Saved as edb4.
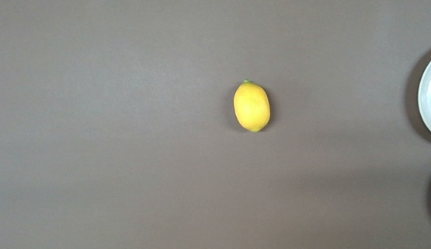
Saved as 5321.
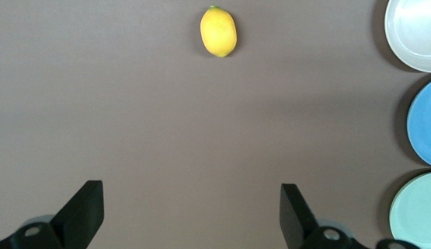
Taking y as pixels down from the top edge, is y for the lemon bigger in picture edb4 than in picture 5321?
Yes.
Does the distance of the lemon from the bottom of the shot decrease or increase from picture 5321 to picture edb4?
Decrease.
